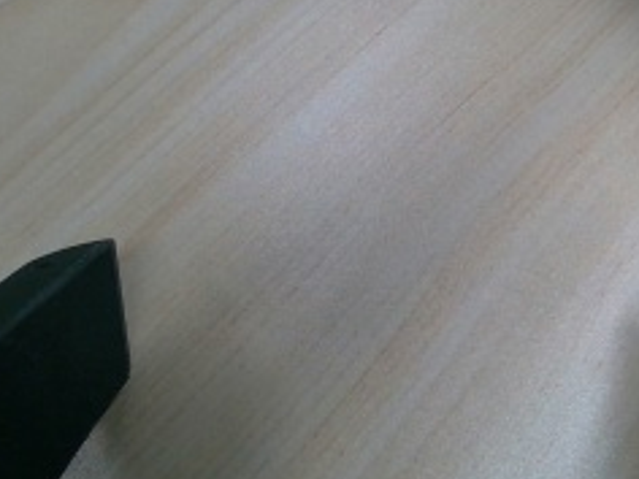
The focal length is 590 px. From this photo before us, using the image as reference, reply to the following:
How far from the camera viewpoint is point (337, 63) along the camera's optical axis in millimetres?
125

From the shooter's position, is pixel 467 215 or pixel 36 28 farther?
pixel 36 28

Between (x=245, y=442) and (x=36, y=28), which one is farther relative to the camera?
(x=36, y=28)

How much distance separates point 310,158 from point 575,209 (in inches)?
2.02

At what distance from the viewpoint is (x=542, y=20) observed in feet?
0.416

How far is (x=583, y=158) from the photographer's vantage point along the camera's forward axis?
0.111 meters

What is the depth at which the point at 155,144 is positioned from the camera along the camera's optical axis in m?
0.118

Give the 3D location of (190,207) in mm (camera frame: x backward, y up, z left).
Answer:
(-112, 6, 24)

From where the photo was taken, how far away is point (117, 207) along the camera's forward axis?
113 mm

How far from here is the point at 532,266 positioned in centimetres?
10.3

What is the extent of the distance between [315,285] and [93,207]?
0.045 meters

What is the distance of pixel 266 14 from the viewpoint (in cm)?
13.2

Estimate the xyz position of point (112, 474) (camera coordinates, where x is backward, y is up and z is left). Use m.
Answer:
(-0.093, -0.036, 0.031)

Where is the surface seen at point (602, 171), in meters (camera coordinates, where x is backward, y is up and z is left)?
(-0.110, 0.013, -0.055)

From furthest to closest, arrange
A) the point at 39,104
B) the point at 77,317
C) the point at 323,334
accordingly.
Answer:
the point at 39,104
the point at 323,334
the point at 77,317

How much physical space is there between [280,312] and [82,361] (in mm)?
35

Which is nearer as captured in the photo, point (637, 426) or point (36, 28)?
point (637, 426)

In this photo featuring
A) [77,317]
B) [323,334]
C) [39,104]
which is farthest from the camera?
[39,104]

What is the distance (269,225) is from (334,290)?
1.8 centimetres

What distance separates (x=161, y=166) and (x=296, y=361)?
47 mm

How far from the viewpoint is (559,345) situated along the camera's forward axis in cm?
9.6

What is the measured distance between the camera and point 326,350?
99 millimetres

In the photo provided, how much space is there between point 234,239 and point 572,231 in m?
0.062
